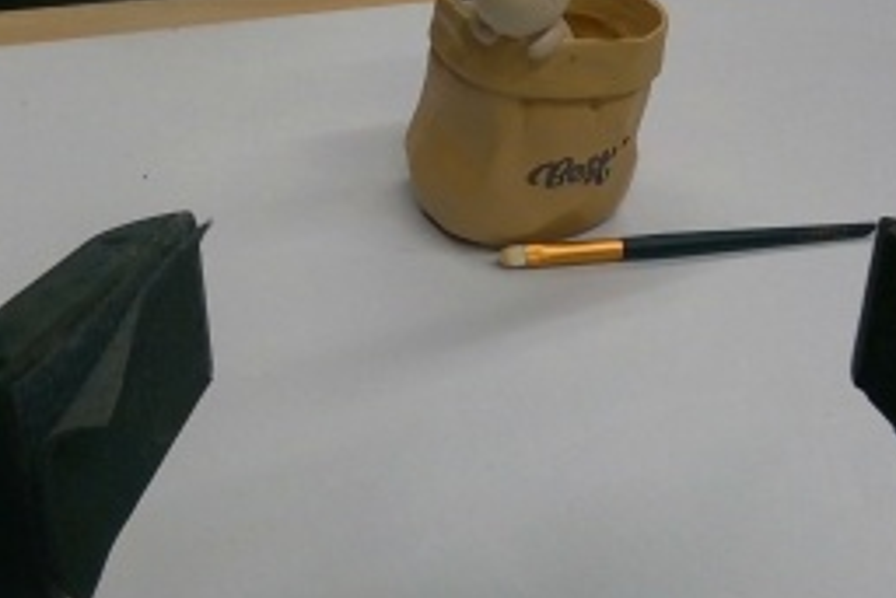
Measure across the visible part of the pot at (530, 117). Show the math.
Physical size ≈ 7.5 cm
Opposite edges: (425, 85), (640, 132)
Size in pixels = √((640 − 425)² + (132 − 85)²) = 220 px
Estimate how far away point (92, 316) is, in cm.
6.9
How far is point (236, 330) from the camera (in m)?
0.223
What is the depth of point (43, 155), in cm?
28.9
